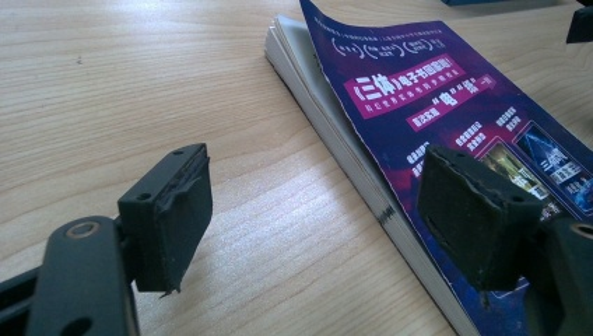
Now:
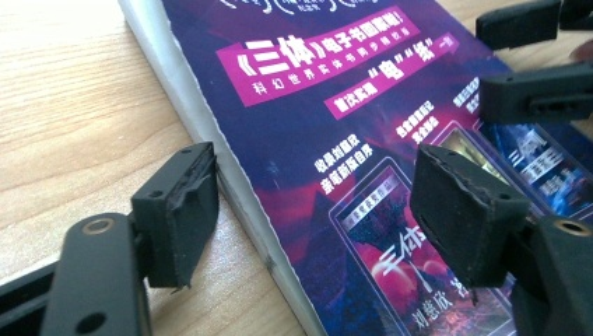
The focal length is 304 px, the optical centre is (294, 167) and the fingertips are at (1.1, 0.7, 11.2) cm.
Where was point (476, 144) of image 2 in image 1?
[514, 153]
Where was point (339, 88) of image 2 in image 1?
[414, 111]
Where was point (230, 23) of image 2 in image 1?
[345, 65]
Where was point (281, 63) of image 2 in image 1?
[377, 92]
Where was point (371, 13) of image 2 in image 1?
[429, 58]
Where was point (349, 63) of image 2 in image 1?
[418, 94]
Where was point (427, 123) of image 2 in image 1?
[477, 137]
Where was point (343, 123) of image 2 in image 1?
[420, 134]
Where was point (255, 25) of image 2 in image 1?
[358, 67]
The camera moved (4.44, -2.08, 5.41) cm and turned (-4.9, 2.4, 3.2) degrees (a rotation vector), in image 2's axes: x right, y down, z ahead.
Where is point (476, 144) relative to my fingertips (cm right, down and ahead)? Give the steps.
Same point in image 1: (514, 153)
Lens distortion: small
Without the rotation = (514, 153) rotated by (4.9, -2.4, -3.2) degrees = (495, 116)
Shift in y = 116 − 144 = -28 px
Pixels from centre = 116 − 167 = -51 px
Depth = (focal length × move down − pixels from centre × move ahead) / shift = (304 × (-2.08) − (-51) × 5.41) / (-28) = (-632.32 − (-275.91)) / (-28) = -356.41 / (-28) = 12.7 cm
Right of the camera = (x − centre x) × depth / focal length = (476 − 294) × 12.7 / 304 = 7.6 cm
Down from the camera = (y − centre y) × depth / focal length = (144 − 167) × 12.7 / 304 = -1.0 cm
From the fingertips = (right, down, depth) − fingertips = (7.6, -1.0, 12.7) − (1.1, 0.7, 11.2) = (6.5, -1.7, 1.5) cm
Would closing now pinch that exact spot? no
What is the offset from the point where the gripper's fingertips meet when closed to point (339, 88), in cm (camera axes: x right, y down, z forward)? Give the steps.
Same point in image 1: (414, 111)
Lens distortion: small
Without the rotation = (414, 111) rotated by (4.9, -2.4, -3.2) degrees = (398, 78)
Shift in x = 398 − 339 = 59 px
Pixels from centre = 398 − 294 = 104 px
Depth = (focal length × move right − pixels from centre × move ahead) / shift = (304 × 4.44 − 104 × 5.41) / 59 = (1349.76 − 562.64) / 59 = 787.12 / 59 = 13.3 cm
Right of the camera = (x − centre x) × depth / focal length = (339 − 294) × 13.3 / 304 = 2.0 cm
Down from the camera = (y − centre y) × depth / focal length = (88 − 167) × 13.3 / 304 = -3.5 cm
From the fingertips = (right, down, depth) − fingertips = (2.0, -3.5, 13.3) − (1.1, 0.7, 11.2) = (0.9, -4.2, 2.1) cm
Would closing now pinch that exact spot? no
